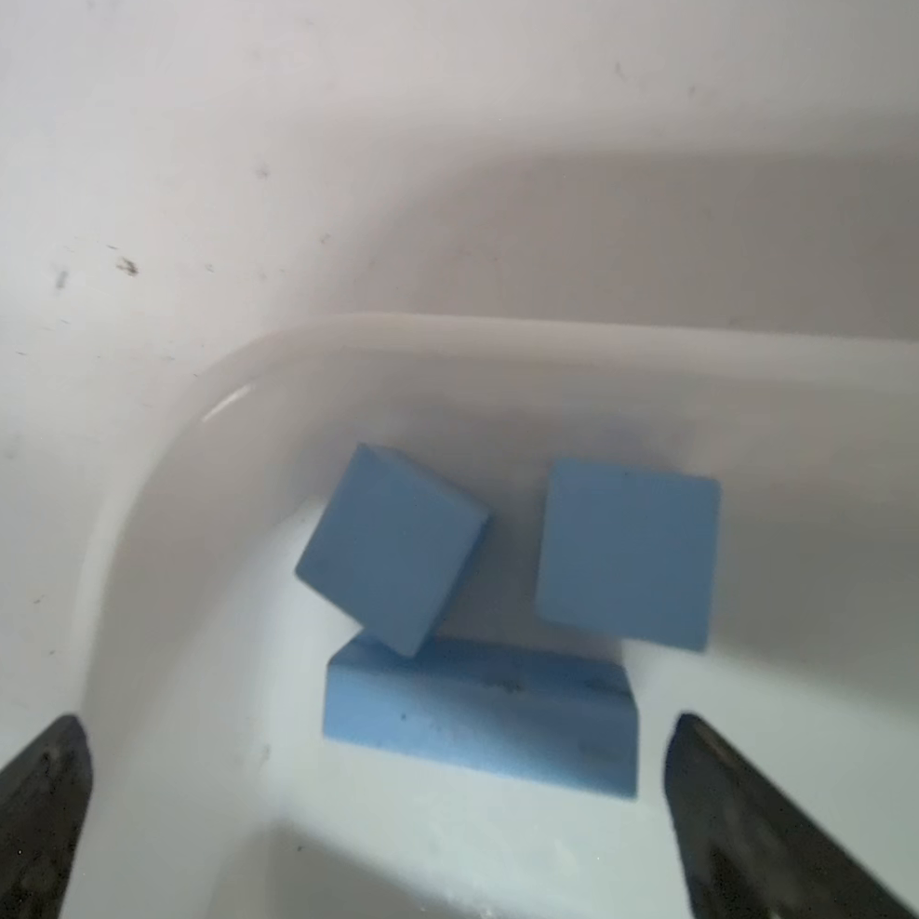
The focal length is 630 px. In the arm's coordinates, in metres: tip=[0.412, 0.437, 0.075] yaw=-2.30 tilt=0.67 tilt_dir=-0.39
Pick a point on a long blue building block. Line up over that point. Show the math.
Long blue building block: at (498, 709)
Spot straight below the gripper: (420, 693)
Error right in the picture: about 0.015 m
Error up in the picture: about -0.002 m
Picture right, in the arm's axes = (cos(yaw), sin(yaw)) = (cos(-2.30), sin(-2.30)) = (-0.666, -0.746)
Picture up, in the arm's axes = (-sin(yaw), cos(yaw)) = (0.746, -0.666)
Move = error right * picture right + error up * picture up = 0.015 * (-0.666, -0.746) + (-0.002) * (0.746, -0.666) = (-0.011, -0.010) m
New position = tip + move = (0.412, 0.437) + (-0.011, -0.010) = (0.401, 0.427) m
Length of the move = sqrt((-0.011)^2 + (-0.010)^2) = 0.015 m
Already lined up (within 0.02 m)? 0.015 < 0.02, so yes
